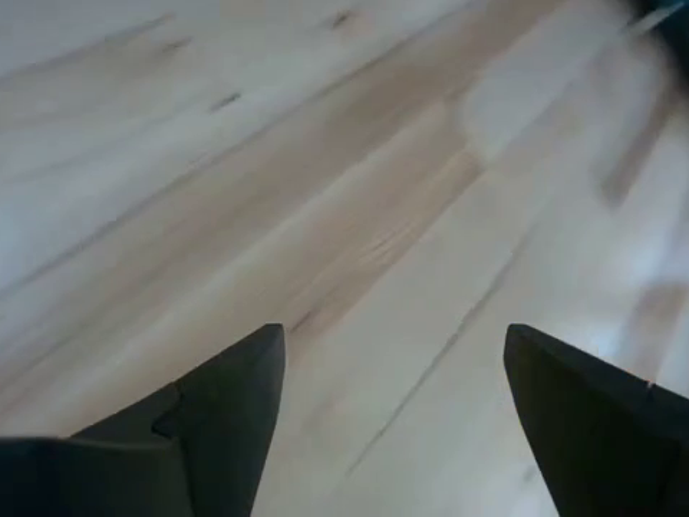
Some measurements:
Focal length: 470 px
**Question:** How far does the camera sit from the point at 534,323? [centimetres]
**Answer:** 24.2 centimetres.

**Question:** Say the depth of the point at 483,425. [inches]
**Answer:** 8.3 inches.

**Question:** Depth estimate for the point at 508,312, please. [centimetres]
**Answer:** 23.4 centimetres.

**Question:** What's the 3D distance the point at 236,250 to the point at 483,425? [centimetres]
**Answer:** 13.6 centimetres.

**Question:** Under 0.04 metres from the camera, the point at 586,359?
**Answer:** No.

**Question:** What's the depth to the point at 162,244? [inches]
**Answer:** 6.3 inches.

